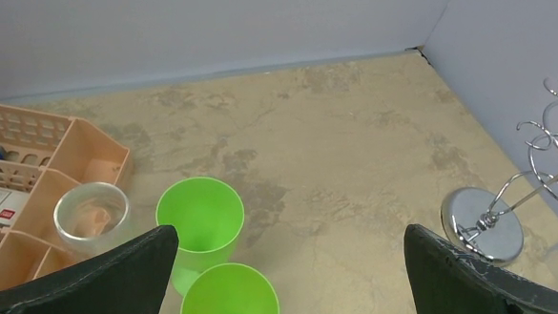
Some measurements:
If the gripper moves 70 millimeters in the direction it points, is it still short of the green cup near (204, 208), or not? -> yes
If the gripper moves 290 millimeters in the direction it points, is it still short of the orange plastic file organizer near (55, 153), or not? -> no
sideways move needed to align with the green cup near (204, 208), in mm? Roughly is fine. -> left 107 millimeters
Is the orange plastic file organizer right of the gripper or left of it? -> left
